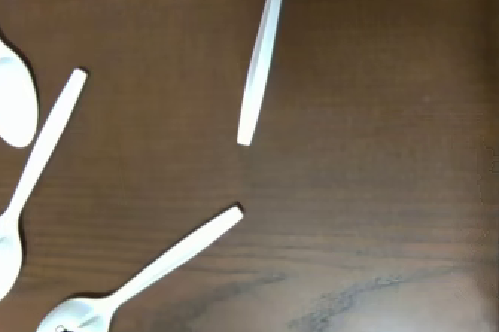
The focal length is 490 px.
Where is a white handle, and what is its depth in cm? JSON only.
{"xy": [61, 110], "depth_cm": 29.6}
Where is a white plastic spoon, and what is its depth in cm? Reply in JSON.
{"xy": [5, 88], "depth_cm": 29.6}
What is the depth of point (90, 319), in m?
0.304
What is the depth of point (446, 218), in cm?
28.4
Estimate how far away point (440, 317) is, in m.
0.289
